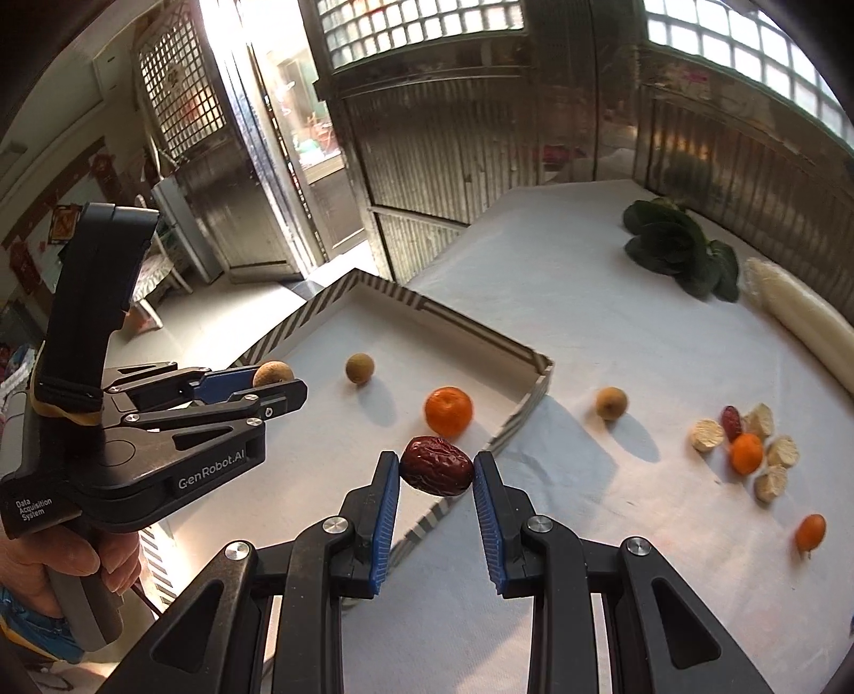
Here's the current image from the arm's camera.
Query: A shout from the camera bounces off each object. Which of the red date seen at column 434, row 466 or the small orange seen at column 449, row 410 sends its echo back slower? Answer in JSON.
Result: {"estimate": "the small orange"}
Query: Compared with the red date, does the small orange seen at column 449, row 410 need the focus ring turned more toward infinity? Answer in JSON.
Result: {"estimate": "yes"}
